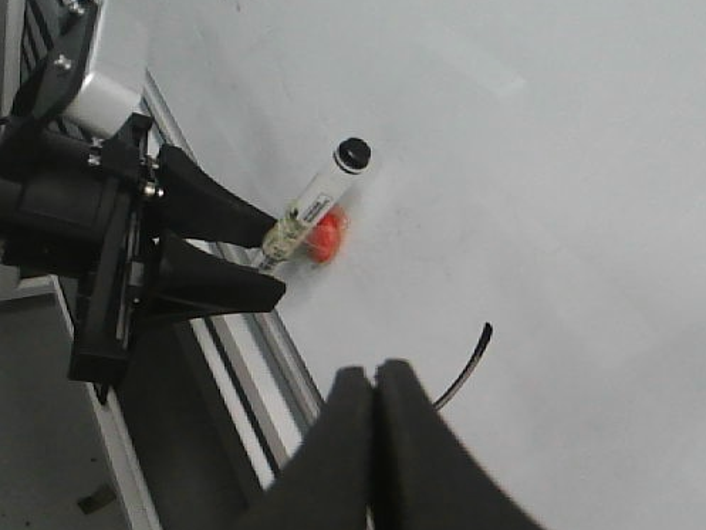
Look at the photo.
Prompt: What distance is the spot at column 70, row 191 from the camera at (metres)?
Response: ~0.296 meters

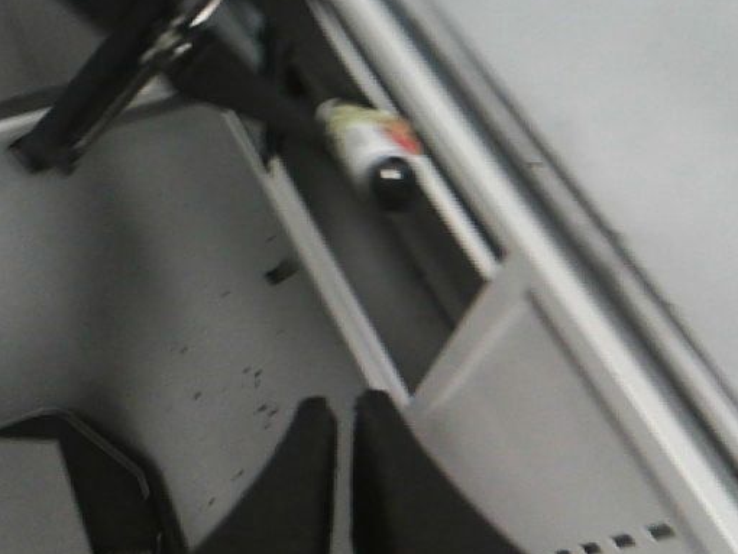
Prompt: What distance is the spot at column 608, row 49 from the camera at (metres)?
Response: ~0.260 meters

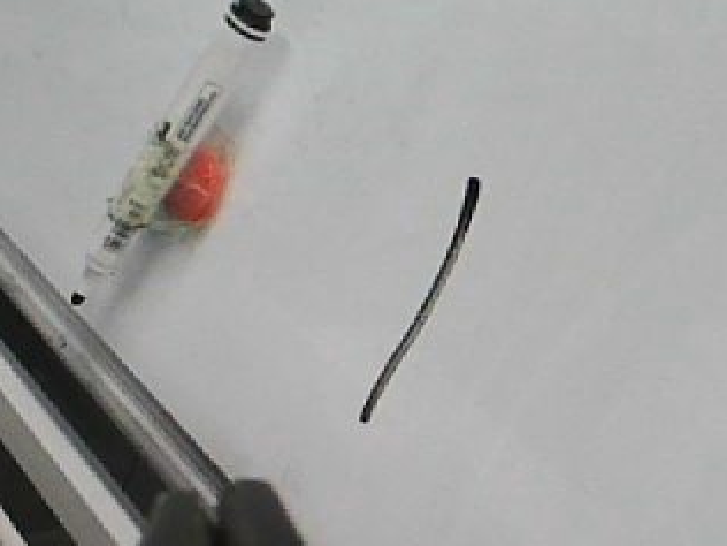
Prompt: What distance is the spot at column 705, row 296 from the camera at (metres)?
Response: ~0.275 meters

